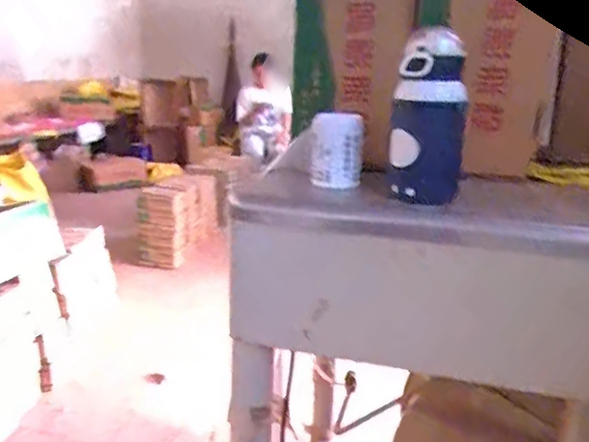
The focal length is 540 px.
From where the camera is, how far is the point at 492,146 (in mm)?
752

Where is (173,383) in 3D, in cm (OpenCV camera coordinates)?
(-42.0, 56.7, 188.8)

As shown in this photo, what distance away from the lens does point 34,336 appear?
4.905 feet

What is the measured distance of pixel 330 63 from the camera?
2.530 ft

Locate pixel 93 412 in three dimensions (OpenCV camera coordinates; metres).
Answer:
(-0.632, 0.605, 1.713)

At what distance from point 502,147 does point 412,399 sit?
0.41 meters

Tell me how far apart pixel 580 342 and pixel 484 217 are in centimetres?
19.0

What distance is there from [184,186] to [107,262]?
76.2cm

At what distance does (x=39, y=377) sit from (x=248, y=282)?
1.17 metres

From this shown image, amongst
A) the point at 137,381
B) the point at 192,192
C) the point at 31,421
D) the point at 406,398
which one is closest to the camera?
the point at 406,398

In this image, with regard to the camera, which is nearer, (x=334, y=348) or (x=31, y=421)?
(x=334, y=348)

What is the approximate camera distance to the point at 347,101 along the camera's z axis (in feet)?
2.60

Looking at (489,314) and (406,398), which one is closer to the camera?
(489,314)

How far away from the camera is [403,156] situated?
1.998ft

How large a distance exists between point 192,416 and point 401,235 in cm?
150.1

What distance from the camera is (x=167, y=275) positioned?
255.6 centimetres

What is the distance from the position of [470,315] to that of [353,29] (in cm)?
41.7

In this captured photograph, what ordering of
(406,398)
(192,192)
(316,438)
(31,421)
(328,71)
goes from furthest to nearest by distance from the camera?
(192,192), (31,421), (316,438), (406,398), (328,71)

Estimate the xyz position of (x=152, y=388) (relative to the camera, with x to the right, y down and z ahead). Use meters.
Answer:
(-0.467, 0.552, 1.787)

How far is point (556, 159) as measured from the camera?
782 mm

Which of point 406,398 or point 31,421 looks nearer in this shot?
point 406,398

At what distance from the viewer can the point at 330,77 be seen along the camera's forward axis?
30.69 inches

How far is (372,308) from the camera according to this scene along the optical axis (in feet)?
2.11
